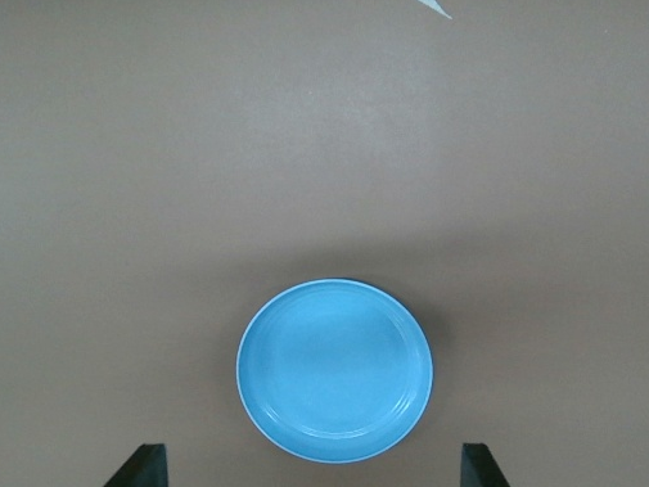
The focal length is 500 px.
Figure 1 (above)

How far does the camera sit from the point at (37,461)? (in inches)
about 21.8 inches
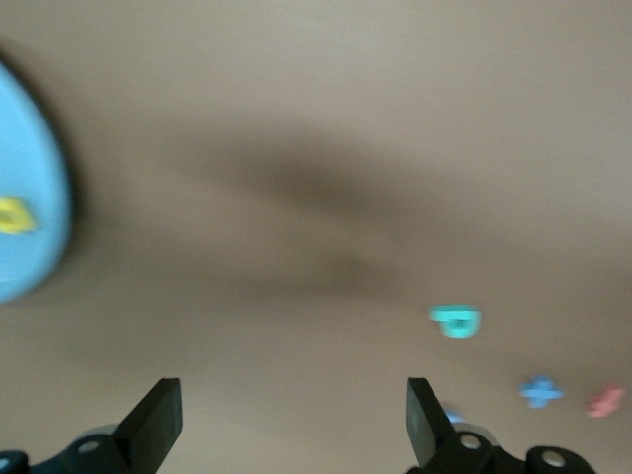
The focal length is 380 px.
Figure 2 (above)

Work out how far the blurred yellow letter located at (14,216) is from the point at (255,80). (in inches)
about 7.4 inches
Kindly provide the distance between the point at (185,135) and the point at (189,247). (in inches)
about 3.1 inches
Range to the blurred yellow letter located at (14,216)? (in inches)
about 10.1 inches
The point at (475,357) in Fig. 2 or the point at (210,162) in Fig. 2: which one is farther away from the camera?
the point at (475,357) in Fig. 2
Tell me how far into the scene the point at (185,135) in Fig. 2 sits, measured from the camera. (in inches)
about 9.7 inches
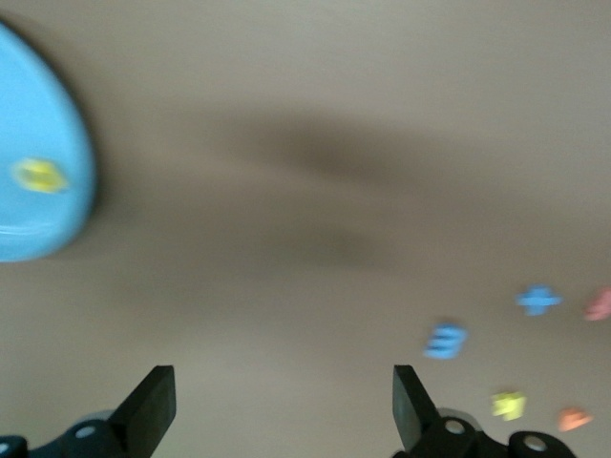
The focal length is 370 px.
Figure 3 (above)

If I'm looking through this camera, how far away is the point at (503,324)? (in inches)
about 13.6 inches
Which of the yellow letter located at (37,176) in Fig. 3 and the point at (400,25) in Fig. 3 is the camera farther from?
the yellow letter located at (37,176) in Fig. 3
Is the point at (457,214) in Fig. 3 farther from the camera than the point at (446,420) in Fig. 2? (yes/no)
yes
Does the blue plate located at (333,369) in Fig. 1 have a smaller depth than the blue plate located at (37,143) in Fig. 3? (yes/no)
no
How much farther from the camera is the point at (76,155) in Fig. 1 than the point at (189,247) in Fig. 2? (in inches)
8.8 inches
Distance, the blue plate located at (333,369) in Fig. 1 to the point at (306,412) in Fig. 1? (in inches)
about 2.2 inches
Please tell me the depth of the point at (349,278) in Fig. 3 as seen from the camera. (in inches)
about 13.0 inches
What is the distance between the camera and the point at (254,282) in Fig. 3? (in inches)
about 13.2 inches
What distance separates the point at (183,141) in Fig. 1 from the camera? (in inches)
about 19.4 inches
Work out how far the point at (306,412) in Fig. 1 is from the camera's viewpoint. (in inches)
about 20.4 inches
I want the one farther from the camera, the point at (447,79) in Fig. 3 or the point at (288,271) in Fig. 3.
the point at (288,271) in Fig. 3
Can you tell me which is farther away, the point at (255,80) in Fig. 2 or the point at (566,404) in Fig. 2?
the point at (566,404) in Fig. 2
